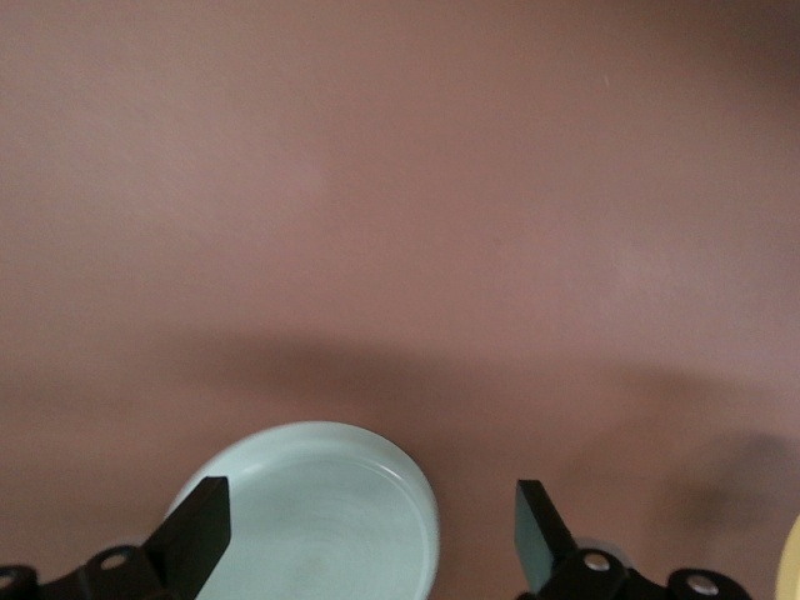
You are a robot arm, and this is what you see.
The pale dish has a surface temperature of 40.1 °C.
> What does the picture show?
A pale, round dish sits on a pinkish-brown surface near two black gripper fingers, with a bit of something yellow at the right edge.
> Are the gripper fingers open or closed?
The gripper fingers are open.
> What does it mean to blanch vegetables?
Boil briefly, then chill in ice water.
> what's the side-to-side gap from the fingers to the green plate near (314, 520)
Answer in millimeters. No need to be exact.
42 left
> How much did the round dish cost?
Can't tell from the photo.
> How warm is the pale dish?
The pale dish is at 40.1 °C.
